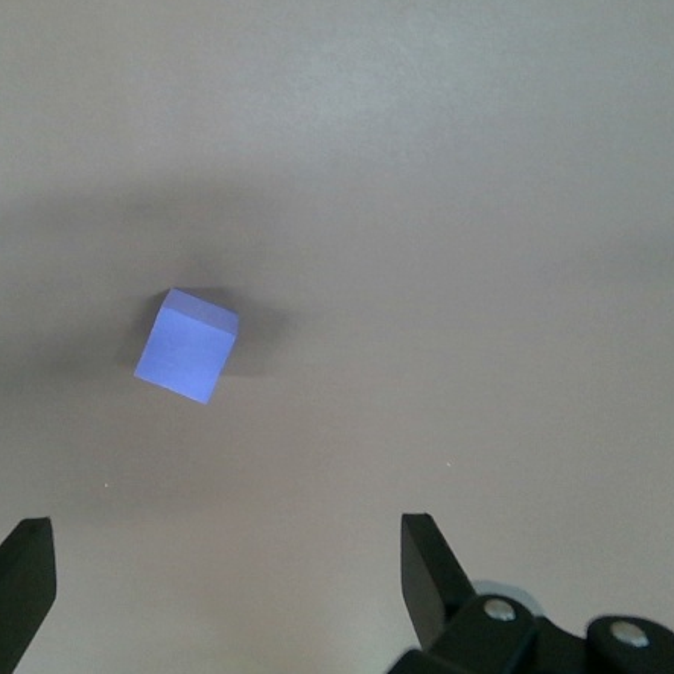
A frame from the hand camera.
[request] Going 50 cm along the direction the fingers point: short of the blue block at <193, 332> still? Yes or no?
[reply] no
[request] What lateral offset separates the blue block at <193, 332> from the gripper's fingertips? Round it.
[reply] I'd say 0.04 m to the left.
